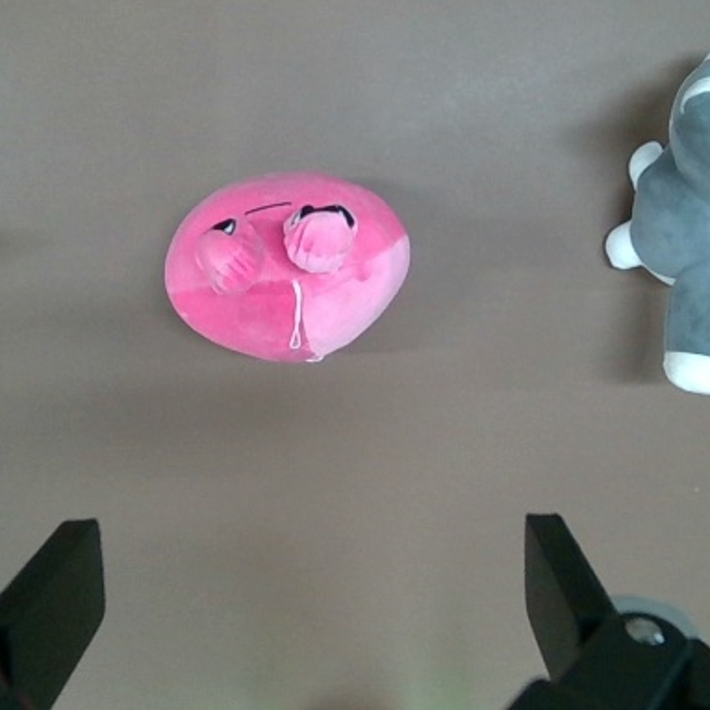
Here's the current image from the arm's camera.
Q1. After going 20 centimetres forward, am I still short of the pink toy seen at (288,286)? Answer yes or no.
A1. Yes.

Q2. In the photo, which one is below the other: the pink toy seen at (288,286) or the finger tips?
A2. The finger tips.

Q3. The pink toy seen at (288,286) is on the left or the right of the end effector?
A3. Left.

